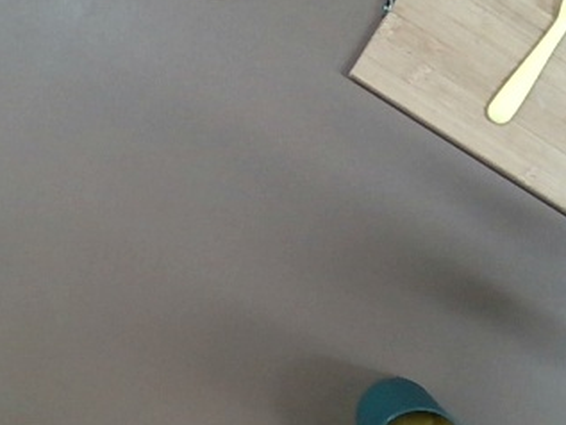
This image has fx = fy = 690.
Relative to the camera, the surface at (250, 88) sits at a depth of 638 millimeters.
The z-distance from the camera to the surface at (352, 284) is 653 millimeters.
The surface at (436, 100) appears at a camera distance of 631 millimeters.
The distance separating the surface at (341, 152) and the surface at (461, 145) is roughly 107 millimeters.
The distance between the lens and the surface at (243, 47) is 636 millimeters.
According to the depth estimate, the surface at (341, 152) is 645 millimeters from the camera.
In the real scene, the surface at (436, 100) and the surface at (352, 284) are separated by 183 millimeters, point to point.
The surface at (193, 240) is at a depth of 643 millimeters.
